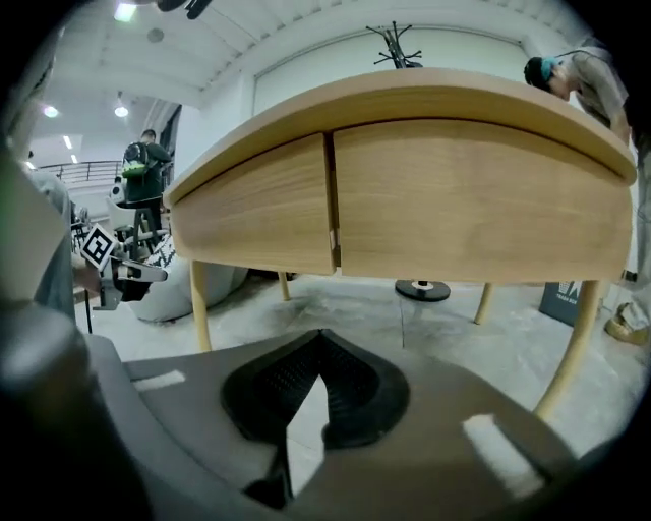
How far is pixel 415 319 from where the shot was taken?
0.485 m

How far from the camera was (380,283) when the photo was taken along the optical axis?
828 mm

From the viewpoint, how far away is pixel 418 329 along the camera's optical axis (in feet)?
1.418

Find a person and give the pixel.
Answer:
(585, 66)

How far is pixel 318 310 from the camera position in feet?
2.007

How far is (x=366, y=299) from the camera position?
669mm

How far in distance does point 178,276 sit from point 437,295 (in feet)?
3.542

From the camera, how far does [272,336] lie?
47.1 cm

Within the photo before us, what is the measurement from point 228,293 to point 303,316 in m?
0.431

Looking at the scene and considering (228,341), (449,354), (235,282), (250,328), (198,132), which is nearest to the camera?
(449,354)

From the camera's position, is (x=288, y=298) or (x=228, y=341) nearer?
(x=228, y=341)

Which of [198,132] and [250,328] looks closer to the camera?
[250,328]

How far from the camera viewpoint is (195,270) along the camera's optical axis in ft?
1.067

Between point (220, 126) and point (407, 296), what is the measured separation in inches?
108.09

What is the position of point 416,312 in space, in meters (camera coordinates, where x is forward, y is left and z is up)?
(0.520, -0.374, -0.234)

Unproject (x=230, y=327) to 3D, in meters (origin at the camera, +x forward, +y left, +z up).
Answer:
(0.508, 0.341, -0.285)

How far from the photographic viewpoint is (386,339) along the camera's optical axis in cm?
41.7

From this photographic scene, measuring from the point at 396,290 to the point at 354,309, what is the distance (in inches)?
10.72
